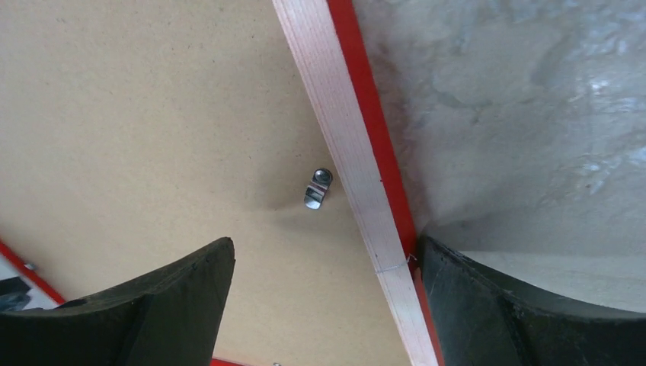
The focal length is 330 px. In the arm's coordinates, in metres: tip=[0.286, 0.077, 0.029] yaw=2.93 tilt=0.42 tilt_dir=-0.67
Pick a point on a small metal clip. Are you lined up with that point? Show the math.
Small metal clip: pixel (321, 178)
Where the gripper would land: (338, 222)
Offset right in the image ≈ -0.007 m
Offset up in the image ≈ 0.025 m
Image right, in the arm's axes = (cos(yaw), sin(yaw)) = (cos(2.93), sin(2.93)) = (-0.978, 0.210)
Image up, in the arm's axes = (-sin(yaw), cos(yaw)) = (-0.210, -0.978)
Move = offset right × image right + offset up × image up = -0.007 × (-0.978, 0.210) + 0.025 × (-0.210, -0.978) = (0.002, -0.026) m
New position = tip + move = (0.286, 0.077) + (0.002, -0.026) = (0.288, 0.051) m
Distance to move = √(0.002² + (-0.026)²) = 0.026 m
Lined up (within 0.02 m)? 0.026 ≥ 0.02, so no
